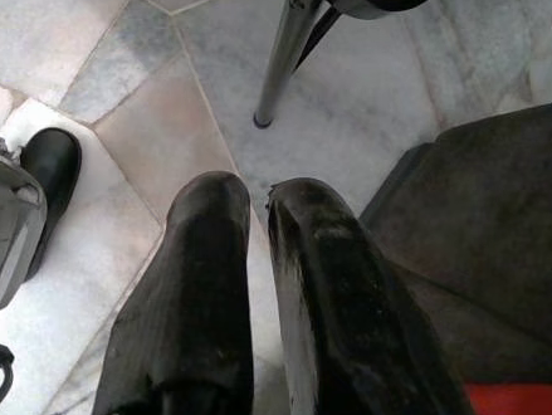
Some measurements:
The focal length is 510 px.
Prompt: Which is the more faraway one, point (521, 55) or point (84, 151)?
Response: Point (521, 55).

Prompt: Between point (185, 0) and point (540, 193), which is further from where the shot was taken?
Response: Point (185, 0).

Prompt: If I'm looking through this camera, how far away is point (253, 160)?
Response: About 26.2 in.

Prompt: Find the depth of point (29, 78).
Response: About 22.7 in.

